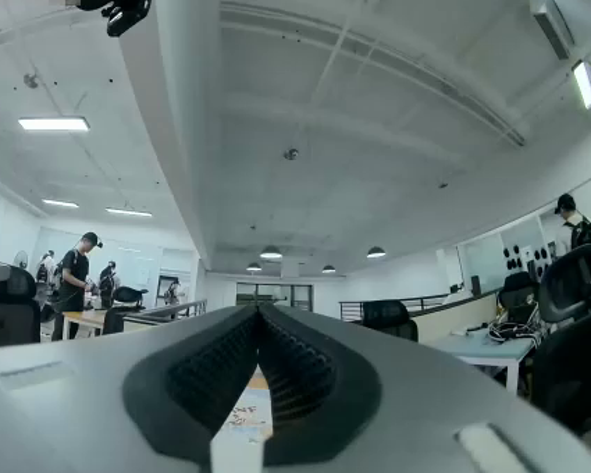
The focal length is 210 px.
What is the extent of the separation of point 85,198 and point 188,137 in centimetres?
604.1

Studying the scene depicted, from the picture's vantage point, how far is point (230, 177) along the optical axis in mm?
4102

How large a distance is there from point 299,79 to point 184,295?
5598mm

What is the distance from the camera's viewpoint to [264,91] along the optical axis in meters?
2.335

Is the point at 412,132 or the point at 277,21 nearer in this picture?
the point at 277,21

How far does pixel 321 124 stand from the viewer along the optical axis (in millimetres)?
2974

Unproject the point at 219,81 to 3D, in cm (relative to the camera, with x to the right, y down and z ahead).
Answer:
(-88.6, -189.7, 203.2)

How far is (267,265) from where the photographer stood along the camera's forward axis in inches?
276.87

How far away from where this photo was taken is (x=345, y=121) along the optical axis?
2942mm

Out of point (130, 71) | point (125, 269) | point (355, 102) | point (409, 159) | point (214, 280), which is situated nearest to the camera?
point (130, 71)

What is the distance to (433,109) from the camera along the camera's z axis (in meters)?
2.688

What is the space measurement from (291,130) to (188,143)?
1.986m

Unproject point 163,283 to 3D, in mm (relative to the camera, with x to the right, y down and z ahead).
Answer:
(-3522, 1383, 5038)

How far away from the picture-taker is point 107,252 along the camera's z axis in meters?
4.396

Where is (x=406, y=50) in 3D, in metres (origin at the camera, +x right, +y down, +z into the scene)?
(1.282, -1.870, 1.636)

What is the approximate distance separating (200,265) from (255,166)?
11.602ft

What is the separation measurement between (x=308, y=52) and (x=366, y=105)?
118.7 centimetres

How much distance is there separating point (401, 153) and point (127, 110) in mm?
4876

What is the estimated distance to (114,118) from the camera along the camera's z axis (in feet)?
7.559

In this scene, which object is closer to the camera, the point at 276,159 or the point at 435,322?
the point at 435,322

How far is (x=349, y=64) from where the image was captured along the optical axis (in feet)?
6.676

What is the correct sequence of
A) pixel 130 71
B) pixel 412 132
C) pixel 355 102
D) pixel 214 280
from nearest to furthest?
pixel 130 71, pixel 355 102, pixel 412 132, pixel 214 280

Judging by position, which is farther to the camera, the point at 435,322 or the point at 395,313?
the point at 435,322
